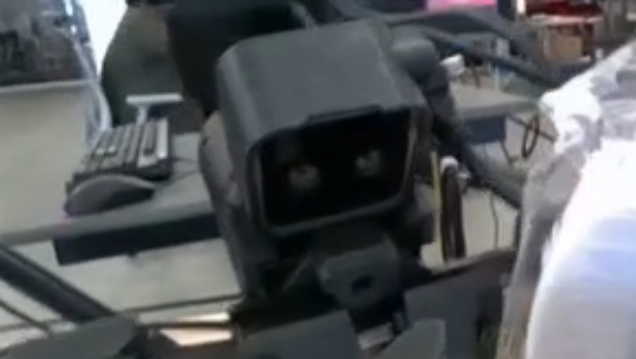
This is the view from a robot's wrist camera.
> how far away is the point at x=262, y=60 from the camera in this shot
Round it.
8 in
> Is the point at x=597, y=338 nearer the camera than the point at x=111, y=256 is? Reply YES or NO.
YES
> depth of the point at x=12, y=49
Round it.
221 in
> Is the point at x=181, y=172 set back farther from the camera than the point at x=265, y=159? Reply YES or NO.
YES
